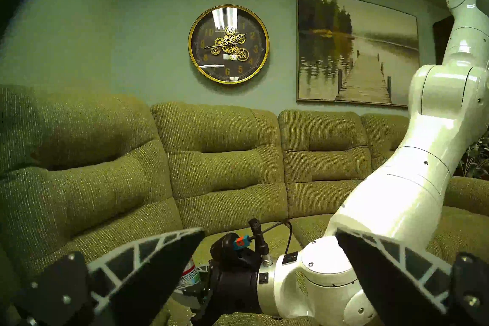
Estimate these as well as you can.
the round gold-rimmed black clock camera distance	143 centimeters
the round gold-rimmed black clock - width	59 centimeters
